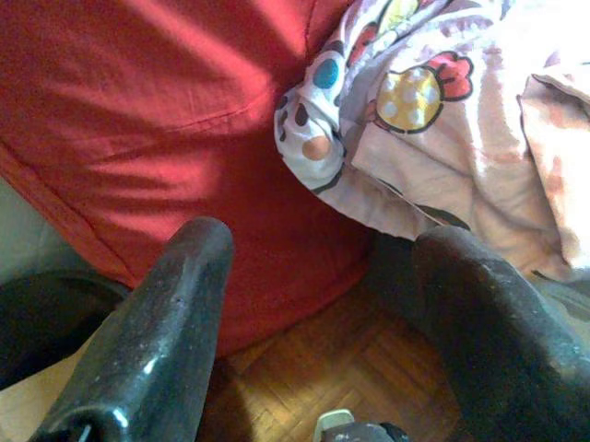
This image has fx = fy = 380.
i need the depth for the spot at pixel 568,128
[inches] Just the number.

11.6

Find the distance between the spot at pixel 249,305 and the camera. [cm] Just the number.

55.6

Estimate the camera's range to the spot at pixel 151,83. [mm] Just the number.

253

